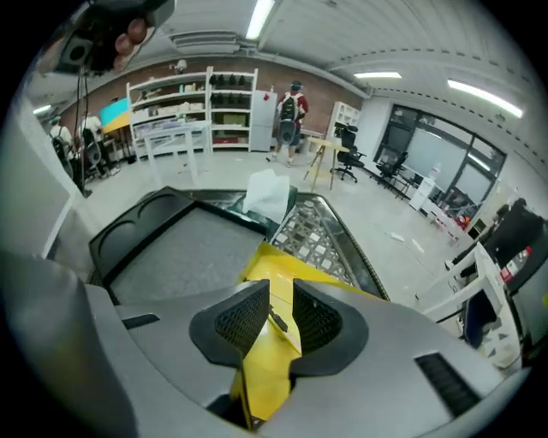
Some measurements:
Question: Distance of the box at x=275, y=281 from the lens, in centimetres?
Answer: Maybe 19.6 centimetres.

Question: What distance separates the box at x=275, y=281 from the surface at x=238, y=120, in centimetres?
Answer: Approximately 363.1 centimetres.

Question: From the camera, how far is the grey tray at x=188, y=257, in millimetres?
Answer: 139 millimetres.

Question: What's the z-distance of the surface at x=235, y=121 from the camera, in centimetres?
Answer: The camera is 261.7 centimetres from the surface at x=235, y=121.

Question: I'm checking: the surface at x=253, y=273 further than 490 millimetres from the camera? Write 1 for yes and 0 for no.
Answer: 0

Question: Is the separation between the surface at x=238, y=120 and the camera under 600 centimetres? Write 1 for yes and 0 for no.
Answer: 1

